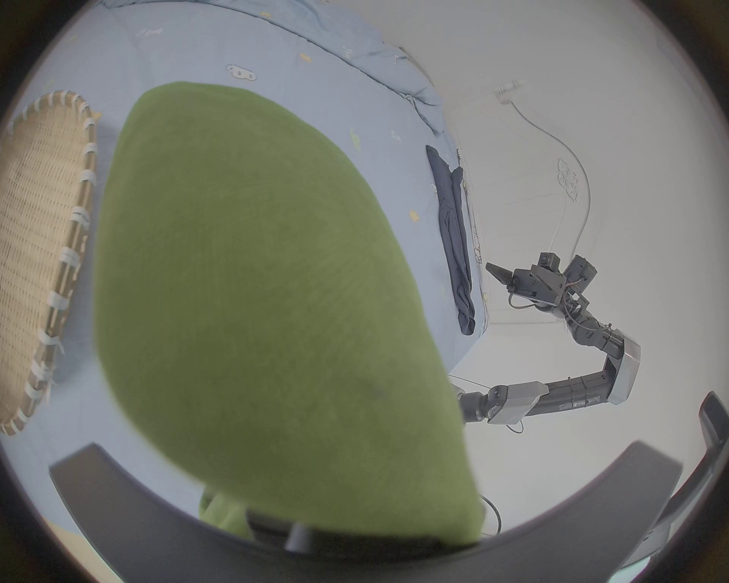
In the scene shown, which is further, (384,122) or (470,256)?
(470,256)

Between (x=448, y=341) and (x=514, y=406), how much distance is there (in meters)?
0.265

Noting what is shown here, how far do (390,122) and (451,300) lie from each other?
1.888ft

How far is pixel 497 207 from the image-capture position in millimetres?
855

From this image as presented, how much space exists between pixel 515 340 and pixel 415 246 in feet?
2.698

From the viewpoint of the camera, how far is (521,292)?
0.289 metres

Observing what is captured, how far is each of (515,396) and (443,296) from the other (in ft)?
1.089

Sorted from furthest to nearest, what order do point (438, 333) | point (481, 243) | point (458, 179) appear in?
1. point (481, 243)
2. point (458, 179)
3. point (438, 333)

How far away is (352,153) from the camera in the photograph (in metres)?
0.327

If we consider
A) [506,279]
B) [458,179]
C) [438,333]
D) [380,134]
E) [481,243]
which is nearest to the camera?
[506,279]

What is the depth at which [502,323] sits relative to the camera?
0.878 meters

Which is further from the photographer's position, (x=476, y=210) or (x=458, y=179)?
(x=476, y=210)

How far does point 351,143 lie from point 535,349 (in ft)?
3.741

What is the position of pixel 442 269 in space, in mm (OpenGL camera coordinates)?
(238, 68, -571)

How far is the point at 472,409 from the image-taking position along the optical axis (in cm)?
42.5

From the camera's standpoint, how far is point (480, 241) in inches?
37.04

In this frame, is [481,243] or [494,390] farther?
[481,243]

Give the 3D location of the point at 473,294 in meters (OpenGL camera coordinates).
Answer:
(0.484, -0.013, -0.802)

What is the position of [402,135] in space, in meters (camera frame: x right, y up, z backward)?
(0.116, 0.475, -0.490)

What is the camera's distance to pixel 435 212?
0.578 m

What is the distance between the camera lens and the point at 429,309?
0.484 m

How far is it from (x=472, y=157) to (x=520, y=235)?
0.539 metres

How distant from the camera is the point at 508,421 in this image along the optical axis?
362 millimetres
